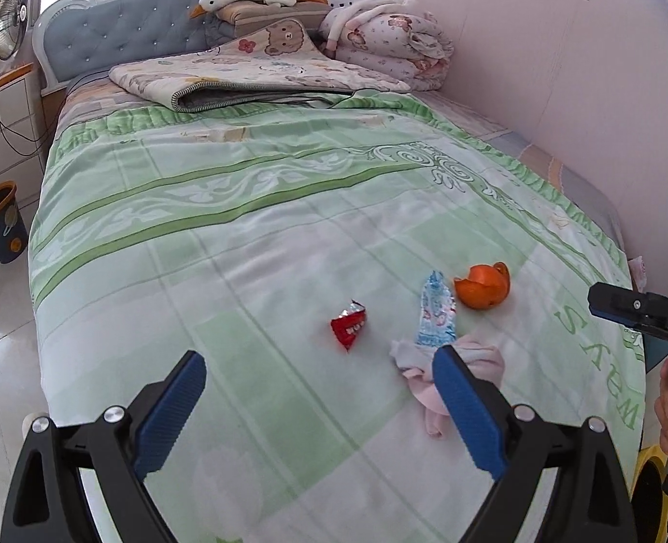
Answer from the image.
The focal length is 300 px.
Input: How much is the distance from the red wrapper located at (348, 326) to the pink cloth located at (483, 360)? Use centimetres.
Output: 9.4 cm
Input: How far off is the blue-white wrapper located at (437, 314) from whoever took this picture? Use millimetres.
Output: 229 mm
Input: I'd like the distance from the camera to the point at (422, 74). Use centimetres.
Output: 122.1 cm
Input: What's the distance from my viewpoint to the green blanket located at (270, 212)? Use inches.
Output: 11.5 in
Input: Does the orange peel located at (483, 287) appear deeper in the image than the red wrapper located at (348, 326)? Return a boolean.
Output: true
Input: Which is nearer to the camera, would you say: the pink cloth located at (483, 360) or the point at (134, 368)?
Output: the point at (134, 368)
